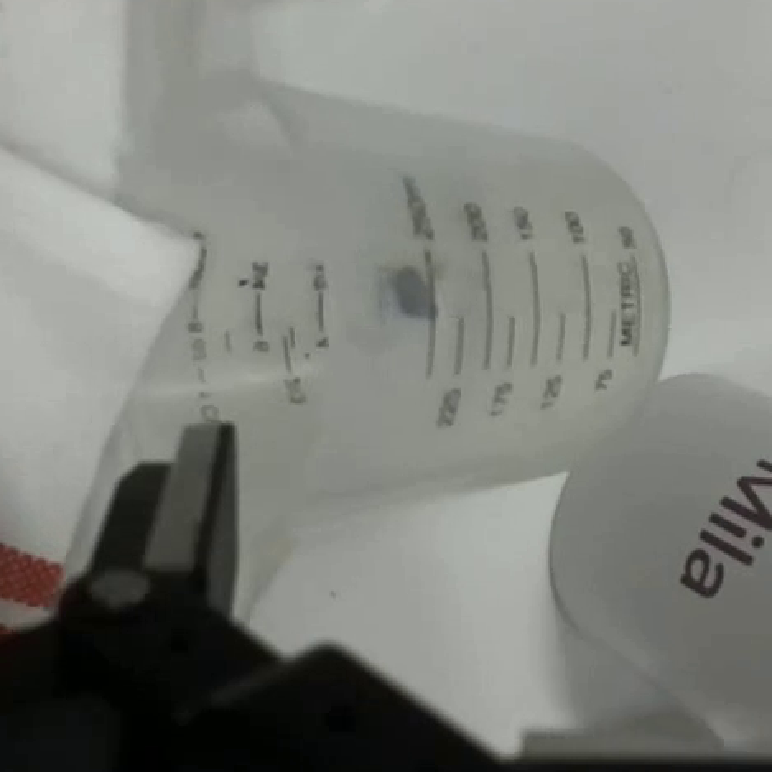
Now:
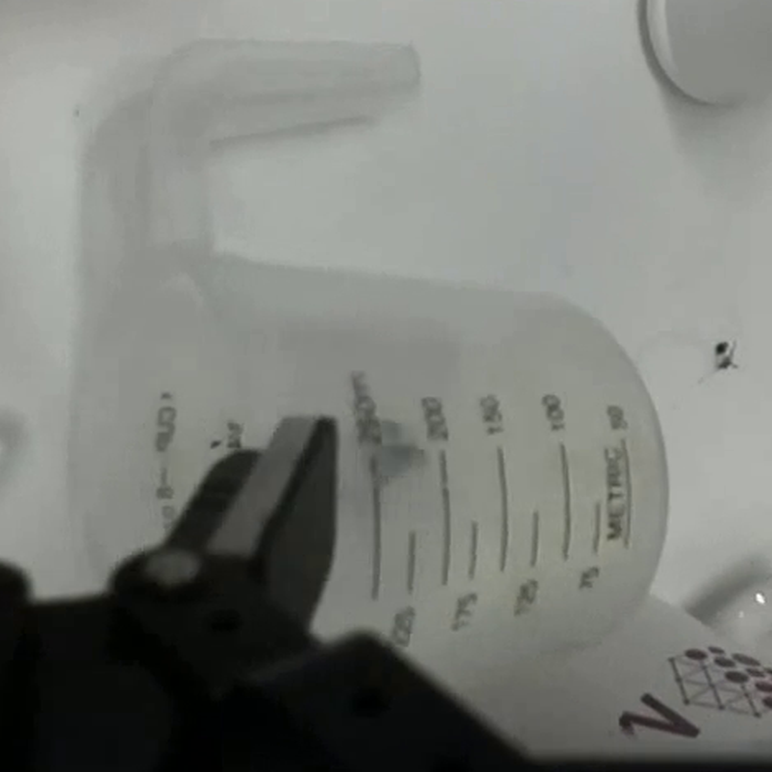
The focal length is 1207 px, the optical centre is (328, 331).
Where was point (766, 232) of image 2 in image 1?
out of view
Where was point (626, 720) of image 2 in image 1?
[741, 484]
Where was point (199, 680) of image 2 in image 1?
on the gripper
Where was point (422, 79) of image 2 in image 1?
out of view
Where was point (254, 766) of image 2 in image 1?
on the gripper
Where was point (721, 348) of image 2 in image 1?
out of view
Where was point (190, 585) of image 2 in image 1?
on the gripper
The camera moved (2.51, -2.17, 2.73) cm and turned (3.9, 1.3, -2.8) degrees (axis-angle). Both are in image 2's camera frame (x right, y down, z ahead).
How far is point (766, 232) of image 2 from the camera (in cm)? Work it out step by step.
Match in image 1: out of view, so can't triangulate
Depth ≈ 30.1 cm
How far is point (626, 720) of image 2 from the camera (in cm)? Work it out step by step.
Match in image 1: (741, 484)
Lens distortion: small
With the camera's turn undone = (741, 484) rotated by (-3.9, -1.3, 2.8) degrees = (705, 586)
Shift in y = 586 - 720 = -134 px
Pixels from centre = 586 - 331 = 255 px
Depth = (focal length · move down - pixels from centre · move ahead) / shift = (1207 · (-2.17) - 255 · 2.73) / (-134) = (-2619.19 - 696.15) / (-134) = -3315.34 / (-134) = 24.7 cm
